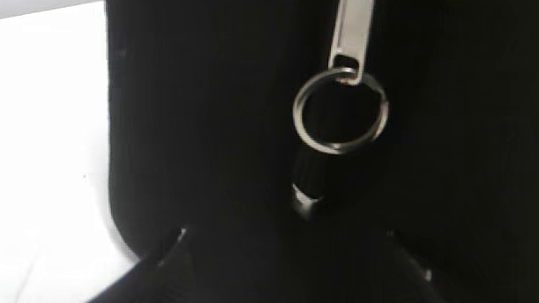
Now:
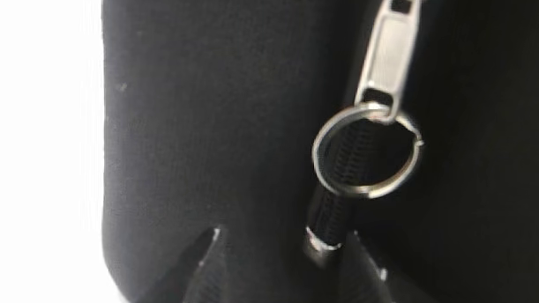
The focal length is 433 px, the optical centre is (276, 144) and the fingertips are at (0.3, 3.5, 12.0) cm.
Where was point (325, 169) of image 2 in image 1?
[306, 129]
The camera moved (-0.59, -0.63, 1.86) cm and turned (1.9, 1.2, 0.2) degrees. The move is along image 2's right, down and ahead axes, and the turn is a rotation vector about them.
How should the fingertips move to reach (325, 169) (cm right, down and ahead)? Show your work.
Same point in image 1: (306, 129)
Lens distortion: small
With the camera's turn undone = (306, 129) rotated by (-1.9, -1.2, -0.2) degrees = (297, 143)
Parallax in x = 297 - 325 = -28 px
Pixels from centre = 297 - 276 = 21 px
Depth = (focal length × move right - pixels from centre × move ahead) / parallax = (433 × (-0.59) - 21 × 1.86) / (-28) = (-255.47 - 39.06) / (-28) = -294.53 / (-28) = 10.5 cm
Right of the camera = (x - centre x) × depth / focal length = (325 - 276) × 10.5 / 433 = 1.2 cm
Down from the camera = (y - centre y) × depth / focal length = (169 - 144) × 10.5 / 433 = 0.6 cm
From the fingertips = (right, down, depth) - fingertips = (1.2, 0.6, 10.5) - (0.3, 3.5, 12.0) = (0.9, -2.9, -1.5) cm
If I closed now, would that point be between the fingertips? no
